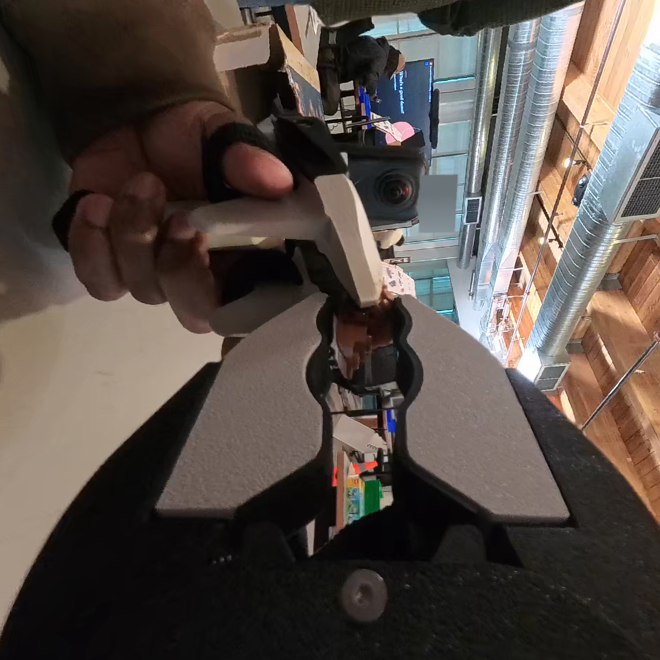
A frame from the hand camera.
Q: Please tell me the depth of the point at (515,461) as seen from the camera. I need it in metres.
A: It's roughly 0.070 m from the lens.
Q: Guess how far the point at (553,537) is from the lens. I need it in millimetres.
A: 58 mm, roughly.
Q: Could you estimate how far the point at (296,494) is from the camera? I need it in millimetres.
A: 70 mm, roughly.
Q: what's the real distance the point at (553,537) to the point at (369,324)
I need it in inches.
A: Around 3.1 in.
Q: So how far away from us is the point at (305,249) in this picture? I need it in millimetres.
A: Maybe 183 mm.
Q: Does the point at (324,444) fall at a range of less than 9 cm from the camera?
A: Yes
